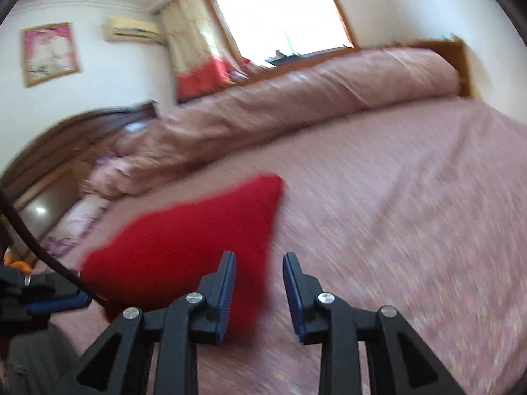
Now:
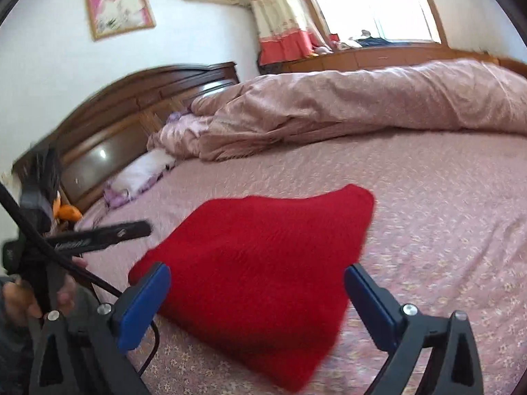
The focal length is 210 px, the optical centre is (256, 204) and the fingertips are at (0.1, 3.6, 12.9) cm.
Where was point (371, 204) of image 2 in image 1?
[279, 182]
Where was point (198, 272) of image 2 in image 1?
[135, 266]
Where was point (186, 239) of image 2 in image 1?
[124, 245]
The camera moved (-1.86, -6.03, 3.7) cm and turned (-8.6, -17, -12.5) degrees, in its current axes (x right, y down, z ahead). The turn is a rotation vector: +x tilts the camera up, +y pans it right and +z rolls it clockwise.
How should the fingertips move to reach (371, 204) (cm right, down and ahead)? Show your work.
Match in image 1: (279, 182)
Lens distortion: significant, but it mostly cancels in the depth
With the camera's turn undone = (279, 182) rotated by (8.6, 17, 12.5) degrees = (356, 160)
Disparity in y = 160 − 204 = -44 px
Pixels from centre = 160 − 204 = -44 px
Depth = (focal length × move down − pixels from centre × move ahead) / disparity = (210 × (-6.03) − (-44) × 3.7) / (-44) = (-1266.3 − (-162.8)) / (-44) = -1103.5 / (-44) = 25.1 cm
Right of the camera ≈ 15.4 cm
Down from the camera ≈ -0.1 cm
From the fingertips = (right, down, depth) − fingertips = (15.4, -0.1, 25.1) − (0.1, 3.6, 12.9) = (15.3, -3.7, 12.2) cm
Between the fingers? no
